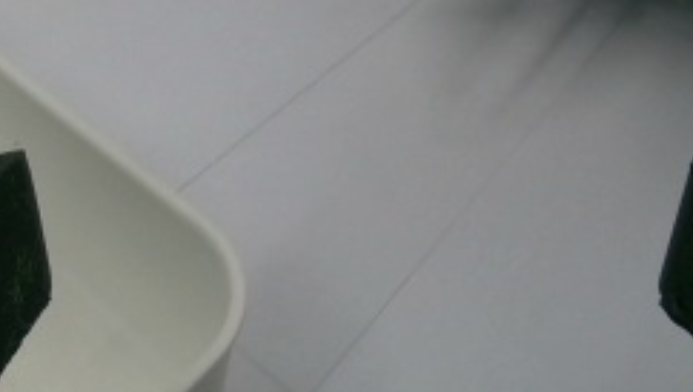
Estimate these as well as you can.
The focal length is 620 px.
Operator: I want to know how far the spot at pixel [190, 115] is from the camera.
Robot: 27.2 cm.
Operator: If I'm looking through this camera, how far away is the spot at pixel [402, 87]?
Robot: 30.3 cm.
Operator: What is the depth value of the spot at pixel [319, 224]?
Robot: 24.9 cm.
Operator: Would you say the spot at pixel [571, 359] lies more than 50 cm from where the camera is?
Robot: No.
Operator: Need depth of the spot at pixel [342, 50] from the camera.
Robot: 31.4 cm.
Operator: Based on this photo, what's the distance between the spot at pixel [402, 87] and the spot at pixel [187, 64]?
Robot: 10.2 cm.
